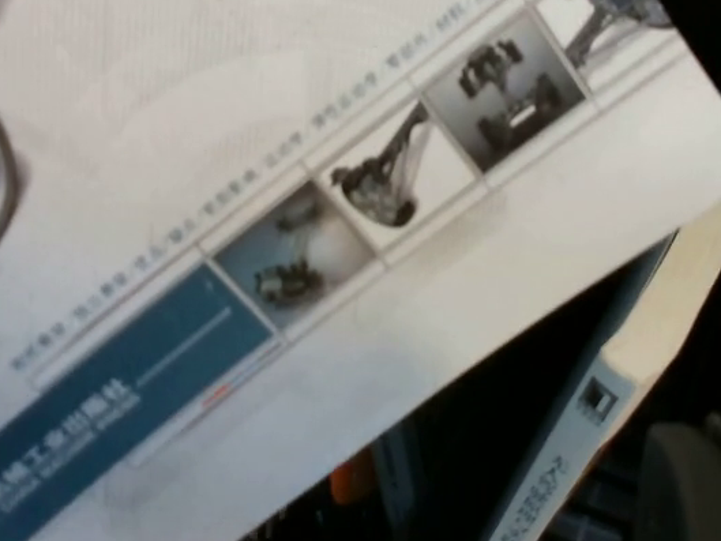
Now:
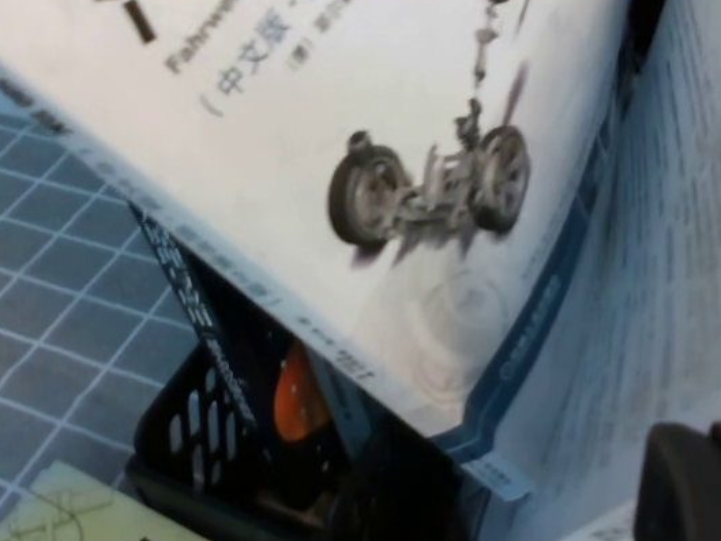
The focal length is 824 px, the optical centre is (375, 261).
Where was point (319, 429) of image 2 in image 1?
[369, 494]
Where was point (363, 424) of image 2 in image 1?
[410, 492]
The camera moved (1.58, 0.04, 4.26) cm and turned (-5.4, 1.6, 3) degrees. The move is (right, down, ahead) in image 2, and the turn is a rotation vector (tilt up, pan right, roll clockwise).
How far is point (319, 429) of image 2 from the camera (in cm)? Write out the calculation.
Same point in image 1: (369, 494)
Lens distortion: small
With the camera's turn undone = (369, 494) rotated by (5.4, -1.6, -3) degrees = (356, 413)
Shift in x = 356 - 319 = 37 px
Pixels from centre = 356 - 375 = -19 px
Depth = (focal length * move right - pixels from centre * move ahead) / shift = (824 * 1.58 - (-19) * 4.26) / 37 = (1301.92 - (-80.94)) / 37 = 1382.86 / 37 = 37.4 cm
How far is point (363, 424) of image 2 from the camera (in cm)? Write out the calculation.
Same point in image 1: (410, 492)
Lens distortion: small
With the camera's turn undone = (410, 492) rotated by (5.4, -1.6, -3) degrees = (396, 409)
Shift in x = 396 - 363 = 33 px
Pixels from centre = 396 - 375 = 21 px
Depth = (focal length * move right - pixels from centre * move ahead) / shift = (824 * 1.58 - 21 * 4.26) / 33 = (1301.92 - 89.46) / 33 = 1212.46 / 33 = 36.7 cm
